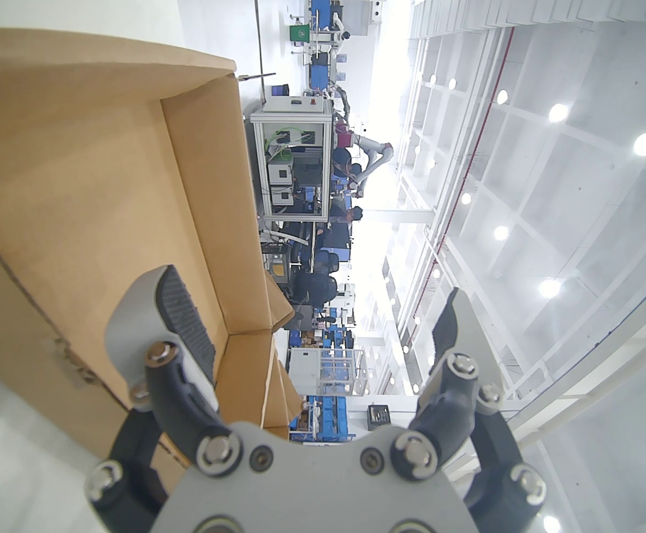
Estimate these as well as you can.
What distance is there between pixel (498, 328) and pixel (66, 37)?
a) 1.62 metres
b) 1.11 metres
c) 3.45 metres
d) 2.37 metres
c
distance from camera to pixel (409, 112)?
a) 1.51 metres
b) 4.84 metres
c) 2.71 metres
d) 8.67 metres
b
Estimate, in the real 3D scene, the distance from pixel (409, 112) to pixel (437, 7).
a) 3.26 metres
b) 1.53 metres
b
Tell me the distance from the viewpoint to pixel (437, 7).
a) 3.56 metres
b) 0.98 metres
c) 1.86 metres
a
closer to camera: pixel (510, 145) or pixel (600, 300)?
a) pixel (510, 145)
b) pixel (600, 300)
b
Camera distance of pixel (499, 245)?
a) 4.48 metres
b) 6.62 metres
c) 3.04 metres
c
